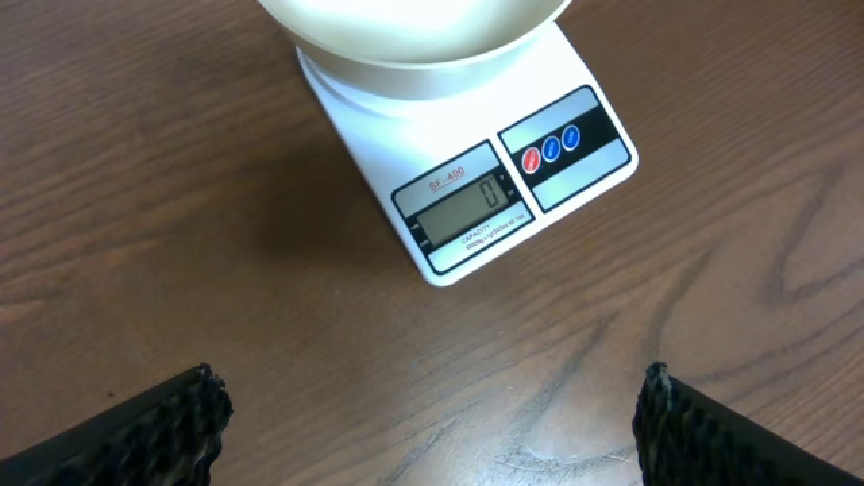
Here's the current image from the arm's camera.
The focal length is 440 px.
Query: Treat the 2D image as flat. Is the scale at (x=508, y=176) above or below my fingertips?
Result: Above
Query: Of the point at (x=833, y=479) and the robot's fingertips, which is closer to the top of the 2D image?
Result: The robot's fingertips
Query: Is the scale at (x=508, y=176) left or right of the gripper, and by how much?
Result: Right 4.3 centimetres
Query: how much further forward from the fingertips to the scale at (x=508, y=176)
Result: About 17.8 centimetres
